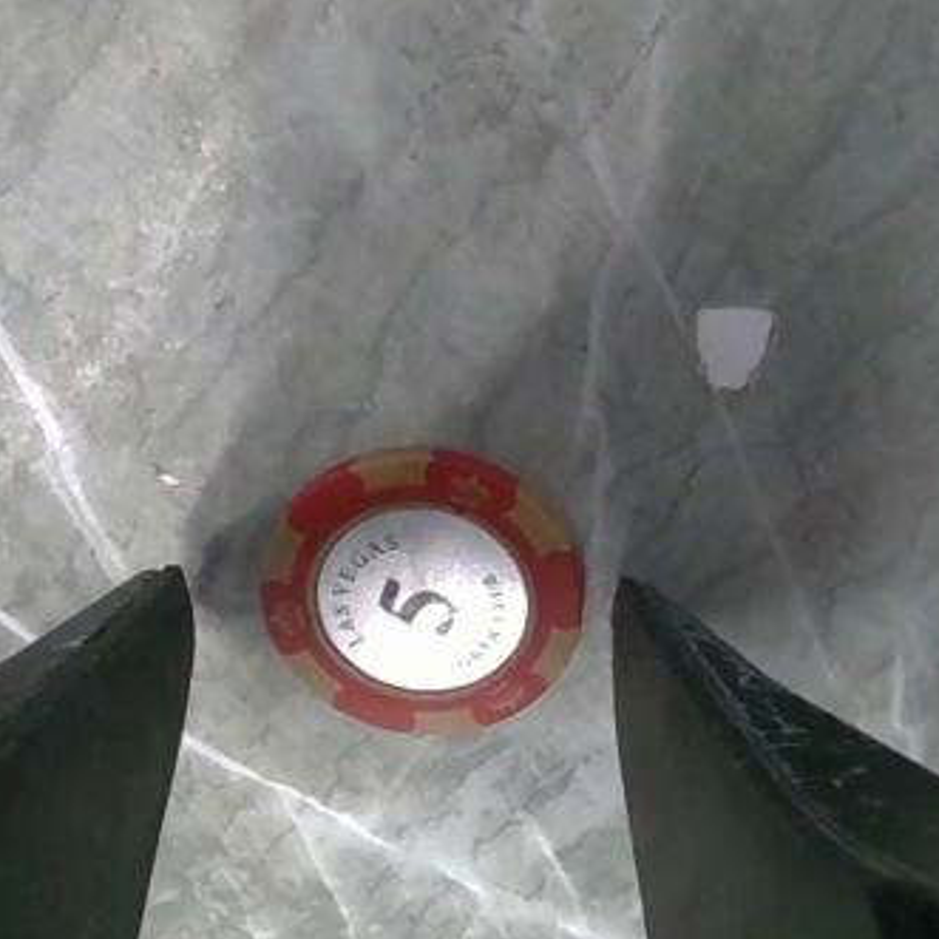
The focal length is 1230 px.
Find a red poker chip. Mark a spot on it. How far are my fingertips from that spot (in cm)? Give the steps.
Where the fingertips would meet: pixel (397, 603), depth: about 14.9 cm
Red poker chip: pixel (421, 591), depth: about 14.9 cm
Forward = object depth - fingertip depth = 14.9 - 14.9 = 0.0 cm
Right of the fingertips: about 0.3 cm
Down from the fingertips: about -0.1 cm
Straight-line distance = sqrt(forward^2 + right^2 + down^2) = sqrt(0.0^2 + 0.3^2 + (-0.1)^2) = 0.3 cm
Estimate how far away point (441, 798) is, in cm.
16.8
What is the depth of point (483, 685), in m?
0.153
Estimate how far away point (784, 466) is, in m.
0.143
